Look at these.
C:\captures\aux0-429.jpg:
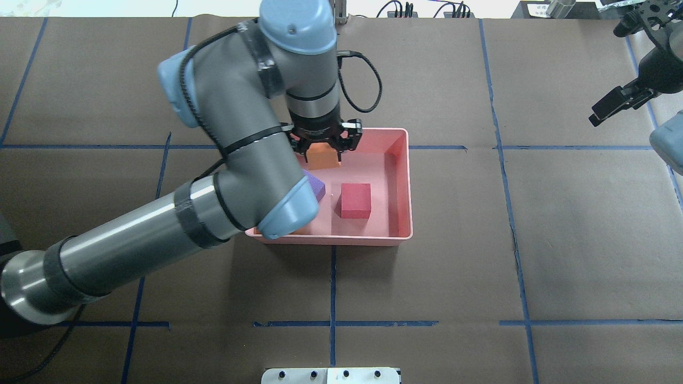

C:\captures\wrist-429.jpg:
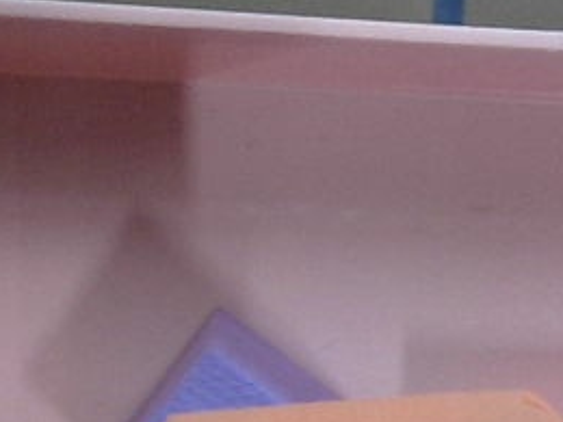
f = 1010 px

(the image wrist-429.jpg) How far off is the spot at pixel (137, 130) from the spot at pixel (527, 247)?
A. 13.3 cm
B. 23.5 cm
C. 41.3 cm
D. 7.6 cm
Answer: A.
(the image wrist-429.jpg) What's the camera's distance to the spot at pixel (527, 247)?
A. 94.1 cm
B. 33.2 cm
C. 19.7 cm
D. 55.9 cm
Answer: B.
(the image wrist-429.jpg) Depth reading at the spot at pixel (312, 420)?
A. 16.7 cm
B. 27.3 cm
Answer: A.
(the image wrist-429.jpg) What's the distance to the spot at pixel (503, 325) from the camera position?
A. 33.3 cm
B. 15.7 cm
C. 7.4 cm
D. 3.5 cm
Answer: A.
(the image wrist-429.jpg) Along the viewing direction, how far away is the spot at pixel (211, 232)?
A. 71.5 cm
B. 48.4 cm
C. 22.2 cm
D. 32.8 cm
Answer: D.
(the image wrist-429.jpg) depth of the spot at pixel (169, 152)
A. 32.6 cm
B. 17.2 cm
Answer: A.
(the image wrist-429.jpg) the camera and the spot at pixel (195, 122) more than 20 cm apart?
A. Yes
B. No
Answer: A.
